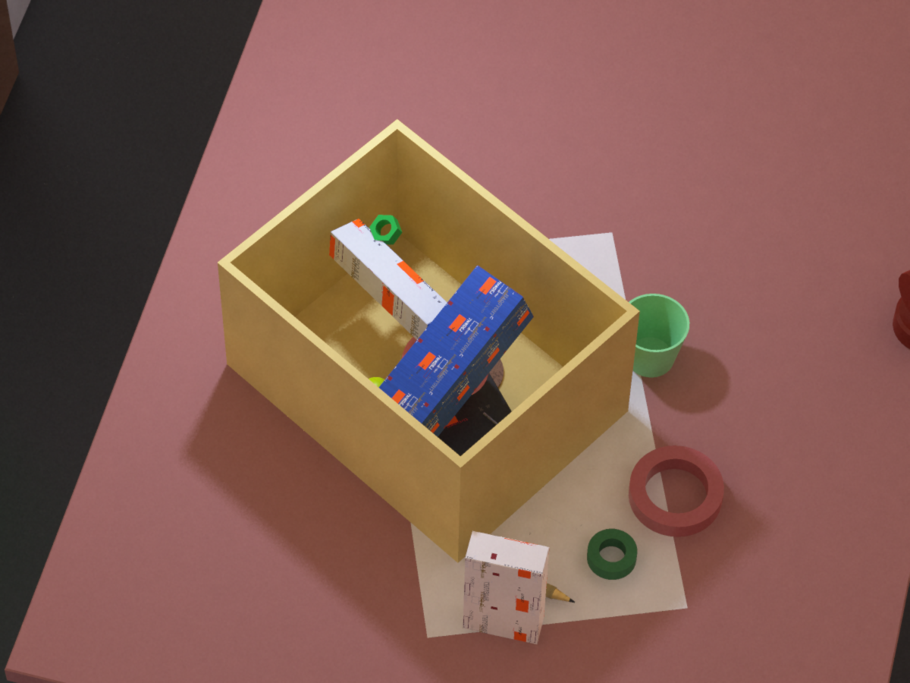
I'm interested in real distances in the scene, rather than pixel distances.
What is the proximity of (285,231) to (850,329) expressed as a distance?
2.388 feet

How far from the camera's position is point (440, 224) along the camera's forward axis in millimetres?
3698

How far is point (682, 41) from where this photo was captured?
3986 millimetres

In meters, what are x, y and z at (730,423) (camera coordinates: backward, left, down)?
(-3.656, -0.338, 0.100)

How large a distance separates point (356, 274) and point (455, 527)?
13.54 inches

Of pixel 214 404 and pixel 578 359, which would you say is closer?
pixel 578 359

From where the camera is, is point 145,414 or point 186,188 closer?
point 145,414

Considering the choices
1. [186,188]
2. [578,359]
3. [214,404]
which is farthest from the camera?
[186,188]

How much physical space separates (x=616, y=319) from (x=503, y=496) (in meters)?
0.248

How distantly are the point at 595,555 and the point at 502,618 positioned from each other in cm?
15.2

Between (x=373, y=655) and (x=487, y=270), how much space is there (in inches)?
20.35

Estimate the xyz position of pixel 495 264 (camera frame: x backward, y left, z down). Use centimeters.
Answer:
(-365.5, -5.0, -9.4)

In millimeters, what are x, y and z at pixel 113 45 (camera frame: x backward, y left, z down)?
(-5167, 593, -512)

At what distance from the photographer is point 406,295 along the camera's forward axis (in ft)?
11.616

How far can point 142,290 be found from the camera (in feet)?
16.028

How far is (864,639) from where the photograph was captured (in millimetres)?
3494

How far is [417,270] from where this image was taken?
148.45 inches

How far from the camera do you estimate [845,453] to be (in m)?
3.634

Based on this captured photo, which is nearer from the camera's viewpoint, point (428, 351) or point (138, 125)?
point (428, 351)

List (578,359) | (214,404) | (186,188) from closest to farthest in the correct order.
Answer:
(578,359)
(214,404)
(186,188)

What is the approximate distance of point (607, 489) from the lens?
3601mm

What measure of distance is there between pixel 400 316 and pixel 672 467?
0.381 m

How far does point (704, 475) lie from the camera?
359.0 centimetres
